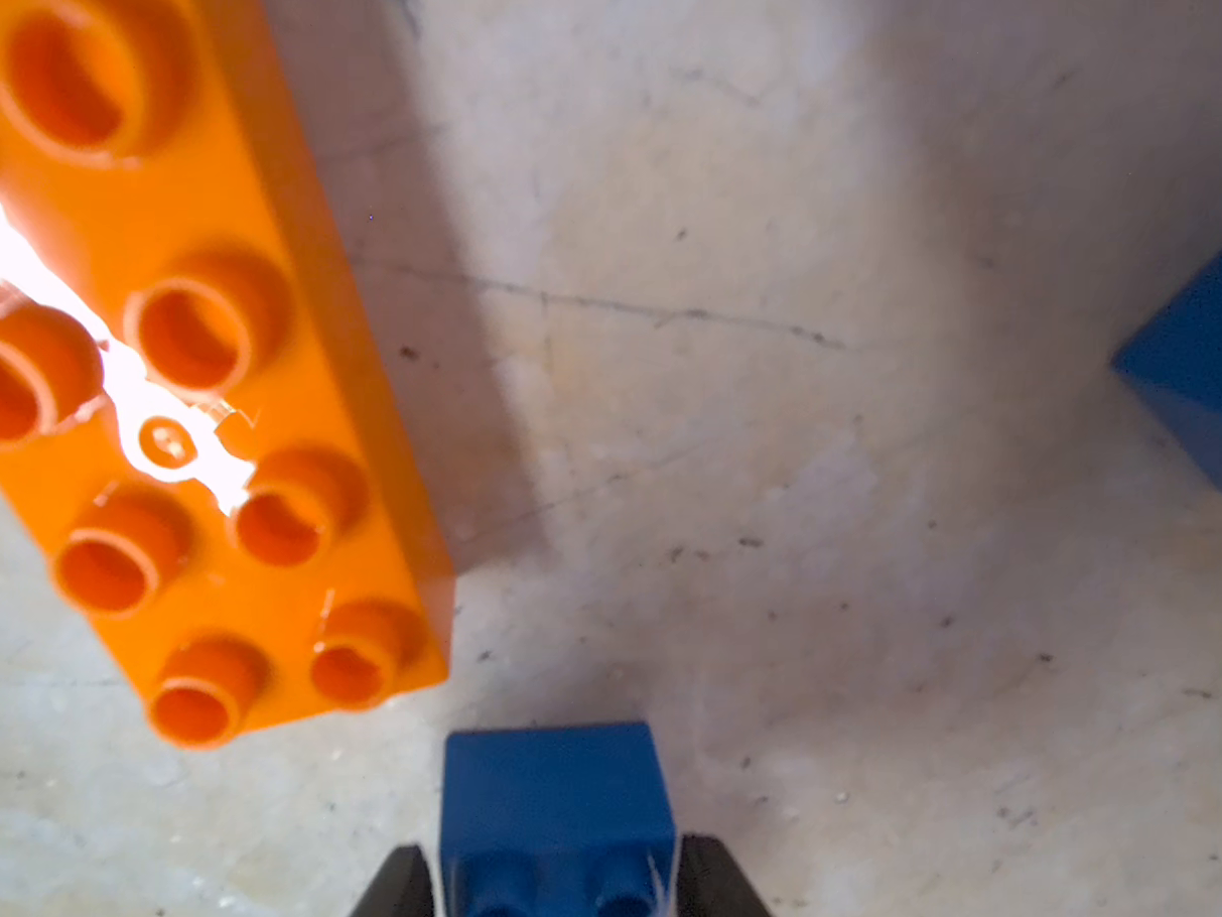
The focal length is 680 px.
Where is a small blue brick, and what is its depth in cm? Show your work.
Position in the image: (558, 828)
Edge pixels: (441, 876), (675, 861)
Span in pixels = sqrt((675 - 441)^2 + (876 - 861)^2) = 234 px
True span: about 3.0 cm
Depth = focal length * true span / span in pixels = 680 * 3.0 / 234 = 8.7 cm
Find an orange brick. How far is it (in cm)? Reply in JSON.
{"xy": [28, 127], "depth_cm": 4.7}
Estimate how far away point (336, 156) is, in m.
0.07
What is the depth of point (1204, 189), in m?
0.08
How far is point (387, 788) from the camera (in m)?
0.11
